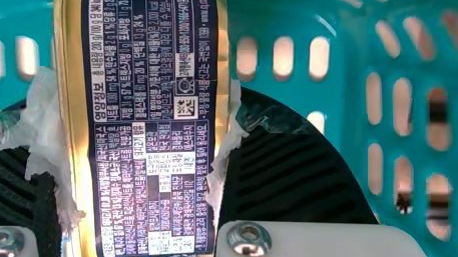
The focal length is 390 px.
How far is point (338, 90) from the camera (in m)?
0.190
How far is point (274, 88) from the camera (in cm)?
19.1
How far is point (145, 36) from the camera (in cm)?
10.5
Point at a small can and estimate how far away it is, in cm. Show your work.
Pixel: (142, 50)
Edges: (65, 124), (228, 114)
Size in pixels = sqrt((228 - 65)^2 + (124 - 114)^2) = 163 px
Physical size ≈ 4.5 cm
Distance = focal length * physical size / size in pixels = 390 * 4.5 / 163 = 10.8 cm
